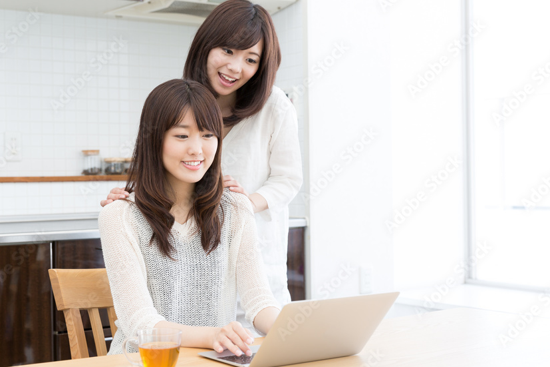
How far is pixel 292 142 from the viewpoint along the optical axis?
5.95ft

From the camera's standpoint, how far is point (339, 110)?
118 inches

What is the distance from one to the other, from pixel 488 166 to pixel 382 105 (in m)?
0.90

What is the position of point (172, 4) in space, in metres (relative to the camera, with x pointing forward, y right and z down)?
(2.89, -0.45, -0.78)

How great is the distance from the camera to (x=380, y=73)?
10.3ft

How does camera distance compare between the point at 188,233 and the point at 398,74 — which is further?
the point at 398,74

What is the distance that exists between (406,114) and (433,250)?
76cm

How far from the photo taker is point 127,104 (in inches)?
127

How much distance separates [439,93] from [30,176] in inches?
84.2

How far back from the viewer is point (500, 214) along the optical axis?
3.64 meters

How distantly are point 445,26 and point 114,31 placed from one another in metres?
1.76

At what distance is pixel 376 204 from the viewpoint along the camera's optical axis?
10.2ft

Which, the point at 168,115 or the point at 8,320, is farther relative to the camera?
the point at 8,320

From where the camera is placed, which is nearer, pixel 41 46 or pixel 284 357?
pixel 284 357

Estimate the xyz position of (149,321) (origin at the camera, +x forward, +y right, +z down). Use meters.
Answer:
(1.20, -0.23, 0.25)

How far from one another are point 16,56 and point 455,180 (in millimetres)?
2347

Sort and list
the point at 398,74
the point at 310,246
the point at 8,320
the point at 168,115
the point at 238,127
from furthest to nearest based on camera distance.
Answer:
the point at 398,74
the point at 310,246
the point at 8,320
the point at 238,127
the point at 168,115

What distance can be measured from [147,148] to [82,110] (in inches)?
72.7

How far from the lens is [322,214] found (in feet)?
9.58

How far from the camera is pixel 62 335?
2240 millimetres

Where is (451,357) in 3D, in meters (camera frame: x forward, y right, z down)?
(1.09, 0.29, 0.29)

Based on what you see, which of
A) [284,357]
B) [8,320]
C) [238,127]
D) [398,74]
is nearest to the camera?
[284,357]

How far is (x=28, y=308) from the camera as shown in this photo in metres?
2.19
